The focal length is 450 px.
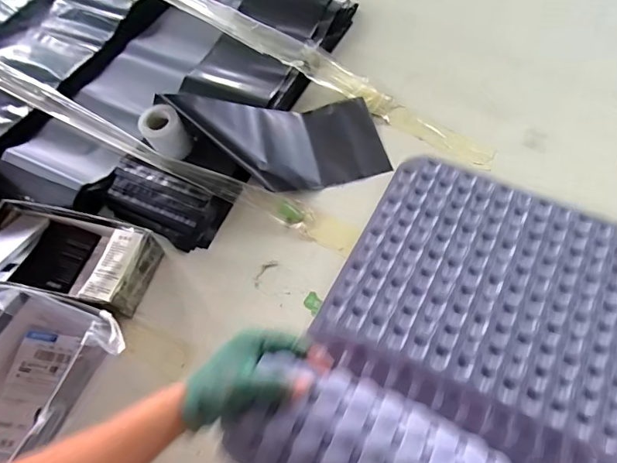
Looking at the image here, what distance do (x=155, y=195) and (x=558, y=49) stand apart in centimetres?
69.7

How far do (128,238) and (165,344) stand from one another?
13.6cm

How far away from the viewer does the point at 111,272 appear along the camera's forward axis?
54.6cm

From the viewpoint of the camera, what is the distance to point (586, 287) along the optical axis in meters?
0.528

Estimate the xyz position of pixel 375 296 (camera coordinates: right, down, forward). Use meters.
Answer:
(0.085, 0.081, 0.552)

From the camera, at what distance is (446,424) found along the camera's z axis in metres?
0.401

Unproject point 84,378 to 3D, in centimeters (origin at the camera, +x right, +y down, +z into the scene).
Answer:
(-24.4, 16.1, 51.3)

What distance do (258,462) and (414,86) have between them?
1.887 feet

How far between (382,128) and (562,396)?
0.426 meters

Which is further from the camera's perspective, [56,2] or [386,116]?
[56,2]

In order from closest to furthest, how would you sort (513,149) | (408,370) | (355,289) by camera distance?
(408,370) → (355,289) → (513,149)

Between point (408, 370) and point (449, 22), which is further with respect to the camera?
point (449, 22)

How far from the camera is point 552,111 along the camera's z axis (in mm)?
671

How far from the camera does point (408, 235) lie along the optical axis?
23.01 inches

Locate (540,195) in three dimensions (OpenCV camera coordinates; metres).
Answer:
(0.325, -0.050, 0.600)

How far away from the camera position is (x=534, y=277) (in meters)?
0.541

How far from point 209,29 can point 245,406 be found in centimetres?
62.3

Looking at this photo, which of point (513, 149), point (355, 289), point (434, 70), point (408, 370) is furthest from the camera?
point (434, 70)

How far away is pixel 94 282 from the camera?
54.1 cm

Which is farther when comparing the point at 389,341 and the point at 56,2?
the point at 56,2

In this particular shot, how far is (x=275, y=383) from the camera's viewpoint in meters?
0.389

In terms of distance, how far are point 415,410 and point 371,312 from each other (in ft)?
0.503

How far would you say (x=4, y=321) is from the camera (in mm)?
530
